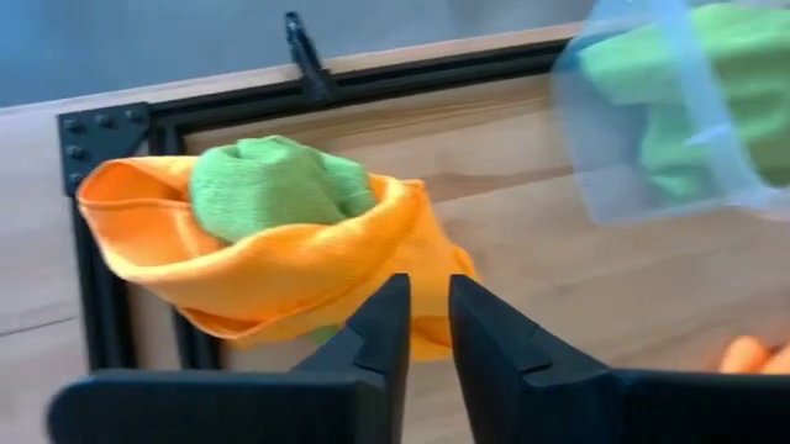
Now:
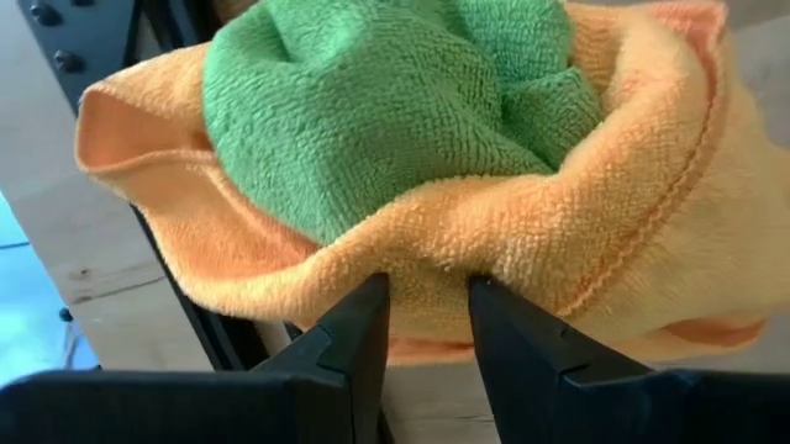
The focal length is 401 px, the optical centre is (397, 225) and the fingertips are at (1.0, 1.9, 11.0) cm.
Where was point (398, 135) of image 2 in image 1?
[295, 195]
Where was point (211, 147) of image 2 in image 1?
[186, 198]
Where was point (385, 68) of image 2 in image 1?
[296, 169]
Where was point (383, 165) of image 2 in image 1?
[285, 208]
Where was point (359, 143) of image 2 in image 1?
[279, 194]
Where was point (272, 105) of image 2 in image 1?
[240, 174]
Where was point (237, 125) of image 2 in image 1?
[213, 183]
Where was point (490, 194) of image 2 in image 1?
[331, 227]
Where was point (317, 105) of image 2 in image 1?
[264, 175]
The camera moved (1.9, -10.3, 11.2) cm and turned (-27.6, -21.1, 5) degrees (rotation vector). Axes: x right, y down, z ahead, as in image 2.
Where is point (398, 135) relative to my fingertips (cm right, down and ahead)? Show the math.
In image 1: (295, 195)
Lens distortion: small
Corrected for the turn = (295, 195) rotated by (27.6, 21.1, -5) degrees = (432, -18)
Parallax in y = -18 - 135 = -153 px
Pixels from centre = -18 - 225 = -243 px
Depth = (focal length * move down - pixels from centre * move ahead) / parallax = (401 * (-10.3) - (-243) * 11.2) / (-153) = (-4130.3 - (-2721.6)) / (-153) = -1408.7 / (-153) = 9.2 cm
Right of the camera = (x - centre x) * depth / focal length = (398 - 397) * 9.2 / 401 = 0.0 cm
Down from the camera = (y - centre y) * depth / focal length = (135 - 225) * 9.2 / 401 = -2.1 cm
Offset = (right, down, depth) - fingertips = (0.0, -2.1, 9.2) - (1.0, 1.9, 11.0) = (-1.0, -4.0, -1.8) cm
Between the fingers? no
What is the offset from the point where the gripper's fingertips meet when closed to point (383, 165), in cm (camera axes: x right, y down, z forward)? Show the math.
In image 1: (285, 208)
Lens distortion: small
Corrected for the turn = (285, 208) rotated by (27.6, 21.1, -5) degrees = (423, 1)
Parallax in y = 1 - 165 = -164 px
Pixels from centre = 1 - 225 = -224 px
Depth = (focal length * move down - pixels from centre * move ahead) / parallax = (401 * (-10.3) - (-224) * 11.2) / (-164) = (-4130.3 - (-2508.8)) / (-164) = -1621.5 / (-164) = 9.9 cm
Right of the camera = (x - centre x) * depth / focal length = (383 - 397) * 9.9 / 401 = -0.3 cm
Down from the camera = (y - centre y) * depth / focal length = (165 - 225) * 9.9 / 401 = -1.5 cm
Offset = (right, down, depth) - fingertips = (-0.3, -1.5, 9.9) - (1.0, 1.9, 11.0) = (-1.3, -3.4, -1.1) cm
Between the fingers? no
